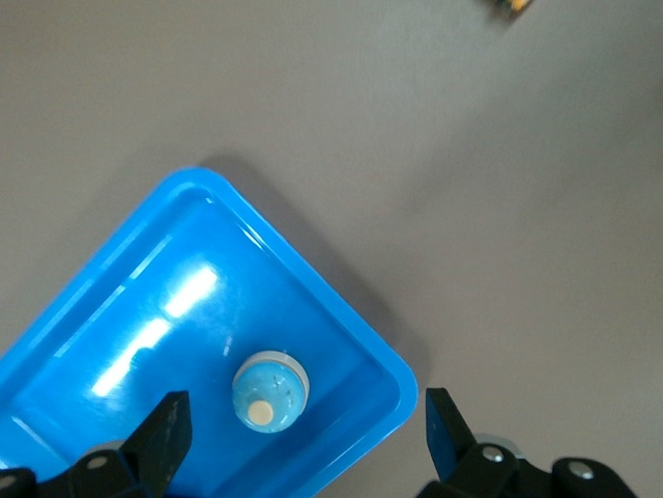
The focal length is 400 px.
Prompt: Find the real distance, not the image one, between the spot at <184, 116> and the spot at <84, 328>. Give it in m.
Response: 0.204 meters

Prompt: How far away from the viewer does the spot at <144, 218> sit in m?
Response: 0.298 meters

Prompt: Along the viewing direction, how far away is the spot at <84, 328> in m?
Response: 0.349 meters

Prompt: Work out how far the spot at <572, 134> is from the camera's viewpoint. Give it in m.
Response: 0.304 meters

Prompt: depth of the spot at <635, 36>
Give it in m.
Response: 0.290 meters

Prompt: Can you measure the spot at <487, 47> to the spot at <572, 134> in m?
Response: 0.093 meters

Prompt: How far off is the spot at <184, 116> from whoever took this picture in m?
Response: 0.316 meters

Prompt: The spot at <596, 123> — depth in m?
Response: 0.302 meters

